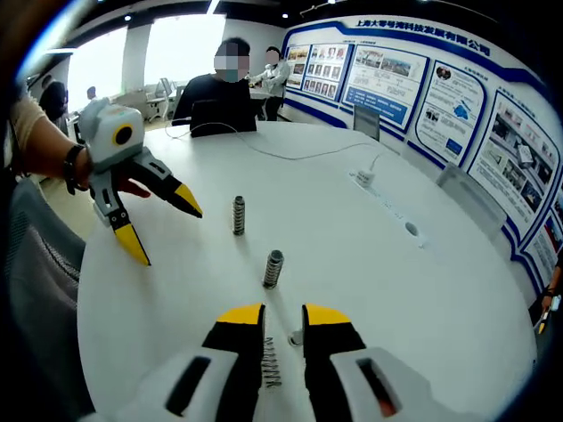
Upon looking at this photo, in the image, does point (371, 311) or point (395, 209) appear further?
point (395, 209)

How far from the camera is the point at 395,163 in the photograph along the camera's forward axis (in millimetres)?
692

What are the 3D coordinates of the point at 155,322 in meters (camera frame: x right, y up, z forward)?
(-0.130, -0.113, 0.134)

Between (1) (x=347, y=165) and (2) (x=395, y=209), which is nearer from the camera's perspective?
(2) (x=395, y=209)

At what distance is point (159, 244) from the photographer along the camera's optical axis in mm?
210

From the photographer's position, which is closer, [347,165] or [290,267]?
[290,267]

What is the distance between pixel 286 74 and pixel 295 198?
236.8 cm

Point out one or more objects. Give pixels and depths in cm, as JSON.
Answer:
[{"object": "loose spring", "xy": [270, 361], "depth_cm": 13.3}]

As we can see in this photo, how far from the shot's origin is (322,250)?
25.5cm

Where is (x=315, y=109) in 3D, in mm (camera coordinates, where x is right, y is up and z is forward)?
(601, 1815, 2943)

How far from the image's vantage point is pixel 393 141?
185.3 centimetres

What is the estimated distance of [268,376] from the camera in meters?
0.12

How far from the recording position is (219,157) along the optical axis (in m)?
0.42

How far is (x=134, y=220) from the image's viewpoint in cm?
22.7

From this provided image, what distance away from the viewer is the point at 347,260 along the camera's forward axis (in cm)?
24.8

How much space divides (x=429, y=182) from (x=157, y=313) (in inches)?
39.34

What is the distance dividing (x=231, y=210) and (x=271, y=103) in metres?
2.22

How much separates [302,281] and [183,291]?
13.8 centimetres
